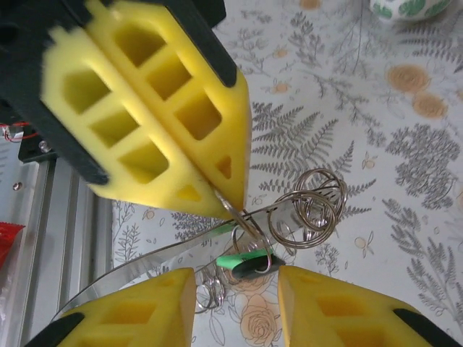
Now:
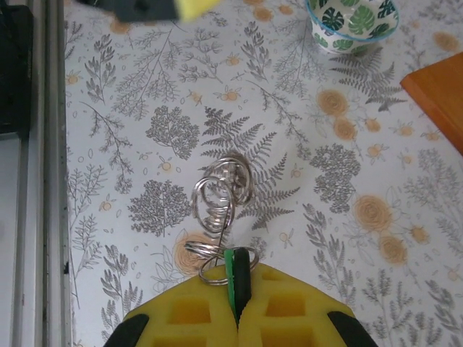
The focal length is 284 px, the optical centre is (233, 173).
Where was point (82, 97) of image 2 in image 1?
hidden
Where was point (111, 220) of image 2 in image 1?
[154, 229]
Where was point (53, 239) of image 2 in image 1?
[97, 252]
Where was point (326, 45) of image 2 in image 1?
[390, 15]
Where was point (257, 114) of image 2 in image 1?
[313, 103]
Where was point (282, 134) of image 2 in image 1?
[345, 120]
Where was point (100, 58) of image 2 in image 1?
hidden
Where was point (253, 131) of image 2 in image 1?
[309, 121]
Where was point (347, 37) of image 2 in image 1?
out of view
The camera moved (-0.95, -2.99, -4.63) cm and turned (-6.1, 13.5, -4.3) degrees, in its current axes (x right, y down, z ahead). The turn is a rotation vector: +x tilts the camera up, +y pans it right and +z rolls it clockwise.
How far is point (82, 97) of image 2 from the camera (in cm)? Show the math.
In image 1: hidden, so can't triangulate
Depth: about 33.1 cm
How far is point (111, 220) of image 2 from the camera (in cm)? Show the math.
In image 1: (154, 229)
Lens distortion: small
Corrected for the turn = (154, 229) rotated by (6.1, -13.5, 4.3) degrees = (74, 193)
Shift in x = 74 - 111 = -37 px
Pixels from centre = 74 - 233 = -159 px
Depth = (focal length * move right - pixels from centre * move ahead) / shift = (284 * (-0.95) - (-159) * (-4.63)) / (-37) = (-269.8 - 736.17) / (-37) = -1005.97 / (-37) = 27.2 cm
